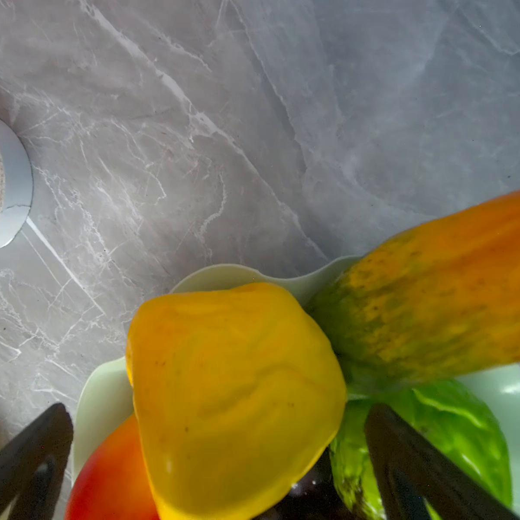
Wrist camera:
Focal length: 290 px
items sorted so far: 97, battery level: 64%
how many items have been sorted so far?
97 items have been sorted so far.
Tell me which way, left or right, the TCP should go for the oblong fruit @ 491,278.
Right
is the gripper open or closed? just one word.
open
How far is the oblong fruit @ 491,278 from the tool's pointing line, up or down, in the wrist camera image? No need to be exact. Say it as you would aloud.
Two inches up
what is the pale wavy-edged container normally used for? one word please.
holding
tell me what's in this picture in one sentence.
a pale, wavy-edged bowl holds colorful fruit or vegetables, including a big yellow one, a long orange and green one, a red one and a leafy green one, on a grey marbled surface with dark gripper fingers at the bottom.
